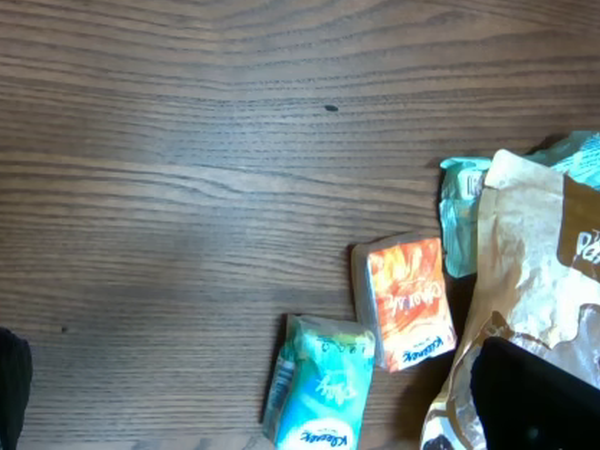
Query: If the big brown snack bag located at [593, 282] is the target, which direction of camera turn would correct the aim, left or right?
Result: right
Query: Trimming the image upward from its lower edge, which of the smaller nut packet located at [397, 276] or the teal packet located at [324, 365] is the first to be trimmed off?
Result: the teal packet
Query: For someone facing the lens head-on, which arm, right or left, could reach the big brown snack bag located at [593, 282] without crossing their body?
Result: left
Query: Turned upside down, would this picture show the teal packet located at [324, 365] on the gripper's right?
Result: no
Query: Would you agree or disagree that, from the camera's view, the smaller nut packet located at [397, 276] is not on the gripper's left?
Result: agree
